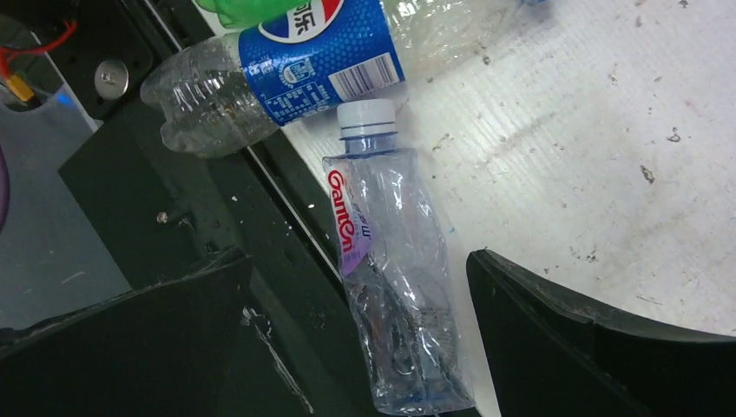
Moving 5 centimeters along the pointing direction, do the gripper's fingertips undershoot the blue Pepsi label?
yes

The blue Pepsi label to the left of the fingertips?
yes

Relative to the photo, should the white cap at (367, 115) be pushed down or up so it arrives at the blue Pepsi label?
up

